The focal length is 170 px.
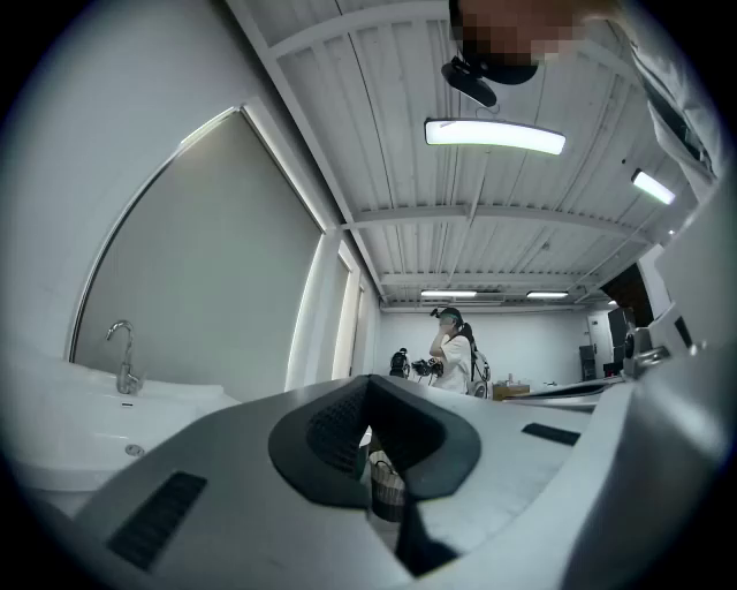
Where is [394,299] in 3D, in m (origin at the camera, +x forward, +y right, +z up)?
(4.451, 0.689, -0.186)

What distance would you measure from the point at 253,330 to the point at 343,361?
154.4cm

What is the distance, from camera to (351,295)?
2.834m

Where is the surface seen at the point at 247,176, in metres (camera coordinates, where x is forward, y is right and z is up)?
(0.985, -0.890, 0.849)

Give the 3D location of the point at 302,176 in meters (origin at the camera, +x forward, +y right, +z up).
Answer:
(1.422, -0.626, 1.100)

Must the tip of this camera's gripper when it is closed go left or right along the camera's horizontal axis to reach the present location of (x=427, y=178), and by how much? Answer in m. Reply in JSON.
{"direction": "right", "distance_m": 0.647}

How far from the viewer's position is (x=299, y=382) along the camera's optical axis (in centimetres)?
143.2

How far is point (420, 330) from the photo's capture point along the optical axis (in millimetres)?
4263

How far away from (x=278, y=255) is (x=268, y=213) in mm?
360

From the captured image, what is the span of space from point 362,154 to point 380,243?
145.6cm

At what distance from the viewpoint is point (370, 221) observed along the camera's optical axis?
6.873 feet

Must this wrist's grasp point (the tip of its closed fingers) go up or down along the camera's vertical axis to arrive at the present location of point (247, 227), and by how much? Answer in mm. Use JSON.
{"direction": "up", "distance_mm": 517}

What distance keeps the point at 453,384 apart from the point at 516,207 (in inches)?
86.37

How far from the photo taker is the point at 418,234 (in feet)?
8.159

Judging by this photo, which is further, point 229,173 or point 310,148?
point 310,148

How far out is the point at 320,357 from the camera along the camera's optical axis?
2.025 meters

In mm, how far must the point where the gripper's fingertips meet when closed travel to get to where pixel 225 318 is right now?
1223

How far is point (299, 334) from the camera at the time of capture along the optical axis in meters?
1.612

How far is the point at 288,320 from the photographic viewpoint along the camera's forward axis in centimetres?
152.3

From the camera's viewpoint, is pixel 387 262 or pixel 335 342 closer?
pixel 335 342

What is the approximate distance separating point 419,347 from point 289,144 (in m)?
4.421

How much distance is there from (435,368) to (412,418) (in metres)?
1.415

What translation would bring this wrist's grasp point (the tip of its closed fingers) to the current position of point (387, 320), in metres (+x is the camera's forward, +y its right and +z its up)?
(4.377, 0.508, -0.711)

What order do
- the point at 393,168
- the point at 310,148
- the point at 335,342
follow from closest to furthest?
the point at 310,148 < the point at 393,168 < the point at 335,342

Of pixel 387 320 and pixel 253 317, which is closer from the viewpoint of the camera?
pixel 253 317

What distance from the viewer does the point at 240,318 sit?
3.363 feet

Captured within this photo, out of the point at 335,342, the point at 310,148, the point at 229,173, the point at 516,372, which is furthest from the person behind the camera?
the point at 516,372
